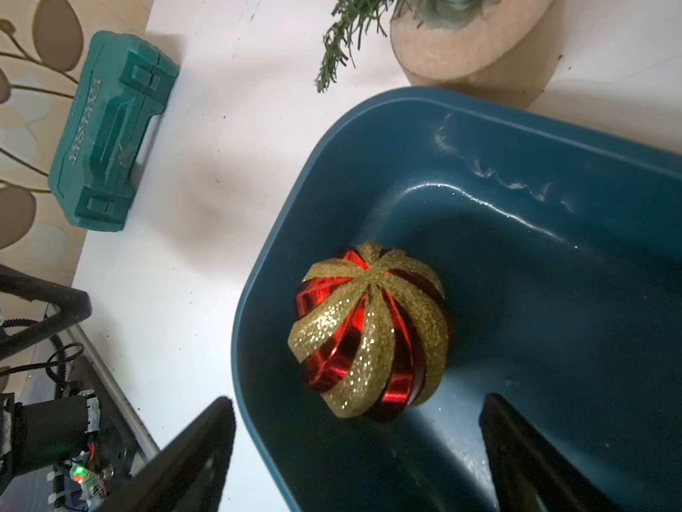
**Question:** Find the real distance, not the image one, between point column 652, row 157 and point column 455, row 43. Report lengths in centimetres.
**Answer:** 8.6 cm

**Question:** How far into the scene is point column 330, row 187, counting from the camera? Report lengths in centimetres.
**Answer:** 15.1 cm

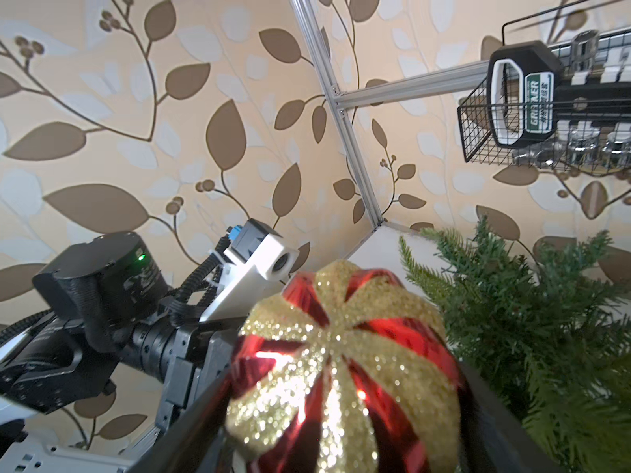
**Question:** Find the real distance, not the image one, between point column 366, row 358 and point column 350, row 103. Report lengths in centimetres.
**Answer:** 78.7 cm

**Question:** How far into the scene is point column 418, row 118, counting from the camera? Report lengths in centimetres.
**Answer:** 61.8 cm

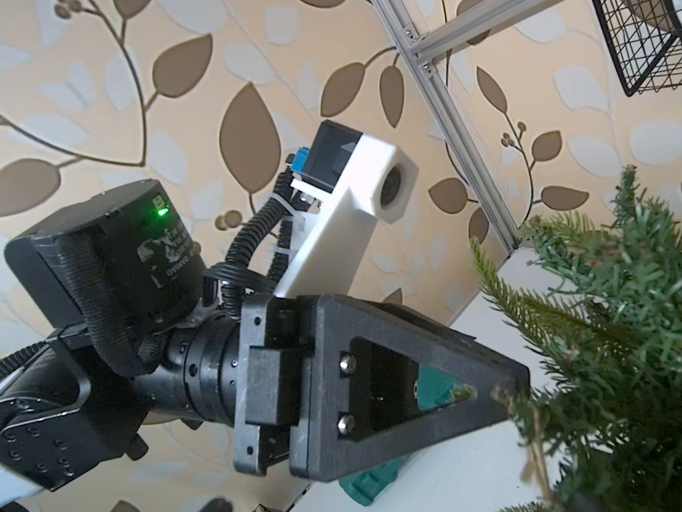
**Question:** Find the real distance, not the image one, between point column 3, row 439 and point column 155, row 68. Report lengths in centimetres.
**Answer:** 55.3 cm

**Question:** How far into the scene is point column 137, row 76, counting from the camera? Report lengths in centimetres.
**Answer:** 65.2 cm

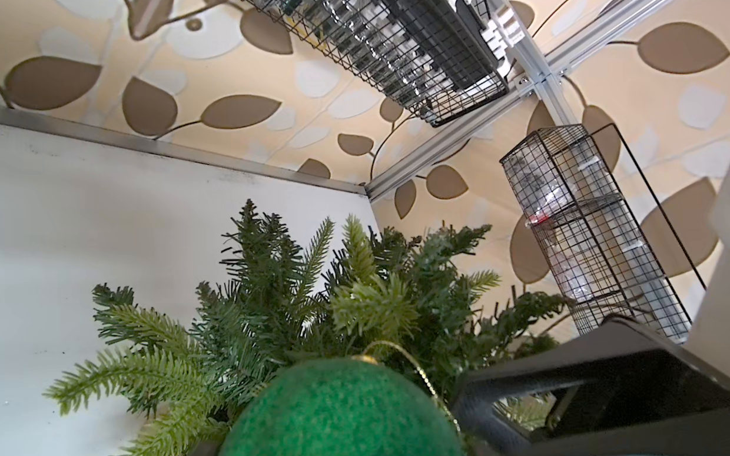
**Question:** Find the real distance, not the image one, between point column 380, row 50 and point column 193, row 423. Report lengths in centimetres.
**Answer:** 28.5 cm

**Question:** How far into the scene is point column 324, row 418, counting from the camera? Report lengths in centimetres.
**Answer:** 7.1 cm

